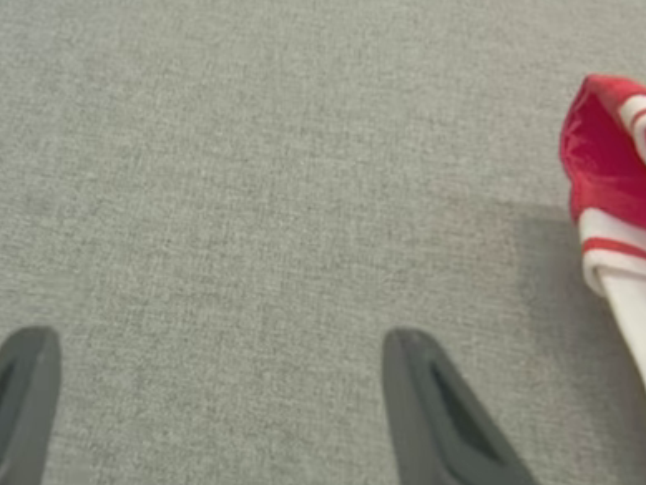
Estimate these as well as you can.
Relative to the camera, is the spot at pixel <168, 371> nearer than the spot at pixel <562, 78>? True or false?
True
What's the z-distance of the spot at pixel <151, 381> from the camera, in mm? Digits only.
181
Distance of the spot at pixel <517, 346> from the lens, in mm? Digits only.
209
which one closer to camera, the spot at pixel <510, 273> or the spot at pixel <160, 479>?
spot at pixel <160, 479>
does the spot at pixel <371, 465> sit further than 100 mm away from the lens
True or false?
True
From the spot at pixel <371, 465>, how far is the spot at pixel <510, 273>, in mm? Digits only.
75
